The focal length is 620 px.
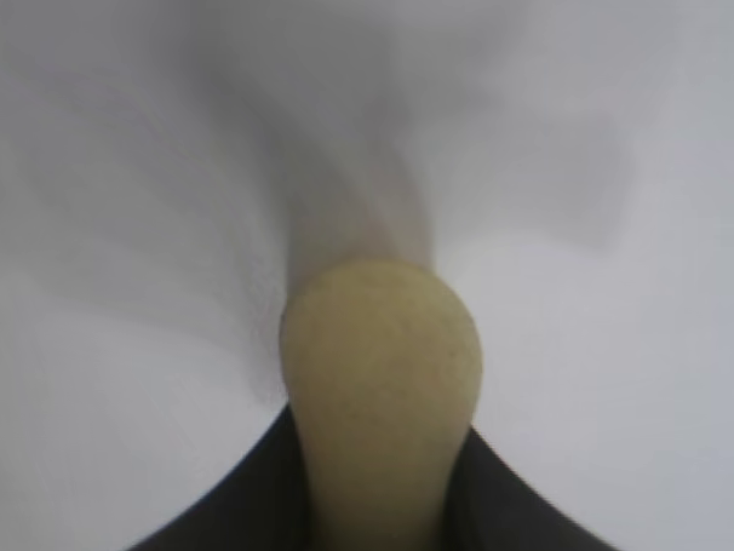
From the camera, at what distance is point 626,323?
0.141 meters

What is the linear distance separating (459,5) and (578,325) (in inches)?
2.93

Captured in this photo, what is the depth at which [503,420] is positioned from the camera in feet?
0.507

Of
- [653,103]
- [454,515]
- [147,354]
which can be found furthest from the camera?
[147,354]

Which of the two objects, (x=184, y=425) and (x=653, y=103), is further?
(x=184, y=425)

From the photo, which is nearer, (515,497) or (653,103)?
(515,497)

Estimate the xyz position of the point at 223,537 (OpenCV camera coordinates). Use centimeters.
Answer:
(-1.6, 2.8, 6.9)

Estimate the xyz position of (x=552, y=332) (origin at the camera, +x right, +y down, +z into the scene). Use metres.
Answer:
(0.043, 0.013, 0.144)

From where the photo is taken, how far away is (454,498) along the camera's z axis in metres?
0.081

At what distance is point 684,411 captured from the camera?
0.494 ft

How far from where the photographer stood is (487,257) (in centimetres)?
13.5

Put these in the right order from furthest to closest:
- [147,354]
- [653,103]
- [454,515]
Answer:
[147,354], [653,103], [454,515]

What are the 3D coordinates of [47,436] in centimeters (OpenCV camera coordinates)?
(-7.9, 4.0, 15.7)

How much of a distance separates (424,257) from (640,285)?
4.8 centimetres

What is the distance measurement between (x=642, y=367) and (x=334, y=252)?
0.077m

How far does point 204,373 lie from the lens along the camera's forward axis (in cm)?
14.8

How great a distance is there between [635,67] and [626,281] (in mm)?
45

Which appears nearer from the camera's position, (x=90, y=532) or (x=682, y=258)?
(x=682, y=258)

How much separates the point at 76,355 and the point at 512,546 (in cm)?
11.5

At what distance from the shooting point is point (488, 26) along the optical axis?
11.3 centimetres

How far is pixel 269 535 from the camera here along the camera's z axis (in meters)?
0.070

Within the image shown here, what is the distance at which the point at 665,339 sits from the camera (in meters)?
0.142
